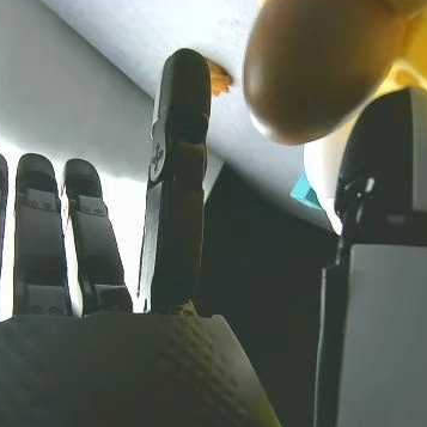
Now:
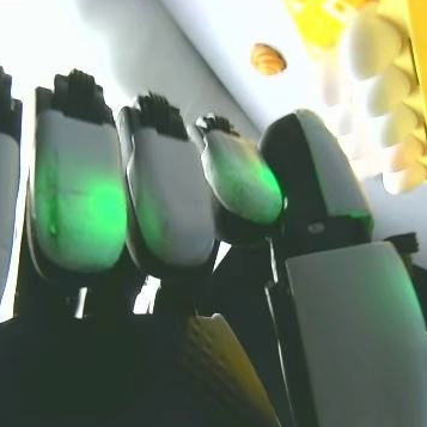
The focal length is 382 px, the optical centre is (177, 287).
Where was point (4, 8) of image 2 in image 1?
out of view
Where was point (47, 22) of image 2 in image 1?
out of view
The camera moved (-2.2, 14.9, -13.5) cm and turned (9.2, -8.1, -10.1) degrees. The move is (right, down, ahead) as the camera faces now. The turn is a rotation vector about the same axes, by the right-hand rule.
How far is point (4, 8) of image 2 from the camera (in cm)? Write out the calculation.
Match in image 1: out of view, so can't triangulate
Depth ≈ 35.5 cm
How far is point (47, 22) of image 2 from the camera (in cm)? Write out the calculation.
Match in image 1: out of view, so can't triangulate
Depth ≈ 38.0 cm
